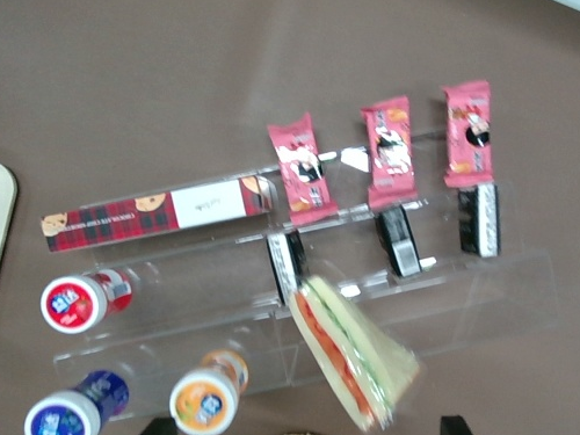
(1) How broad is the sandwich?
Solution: Approximately 2.6 inches
